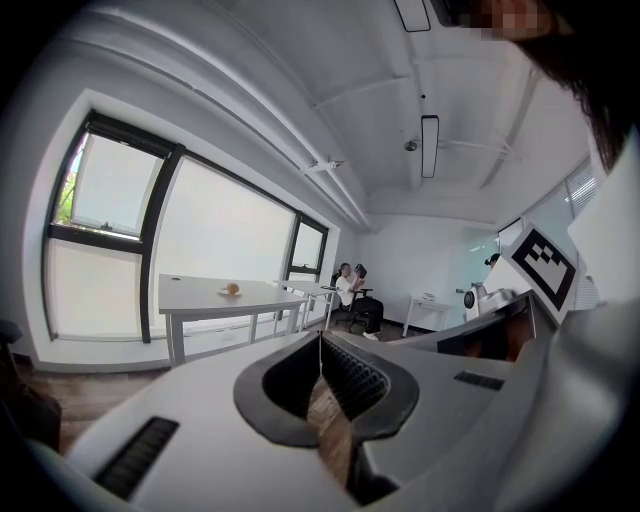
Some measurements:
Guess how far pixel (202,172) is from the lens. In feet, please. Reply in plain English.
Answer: The distance from the camera to pixel (202,172) comes out to 3.6 feet.
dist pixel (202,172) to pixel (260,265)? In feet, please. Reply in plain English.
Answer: distance from pixel (202,172) to pixel (260,265) is roughly 4.0 feet
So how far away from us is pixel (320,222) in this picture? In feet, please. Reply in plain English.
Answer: From where the picture was taken, pixel (320,222) is about 8.6 feet away.
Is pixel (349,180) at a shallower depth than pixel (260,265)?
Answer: no
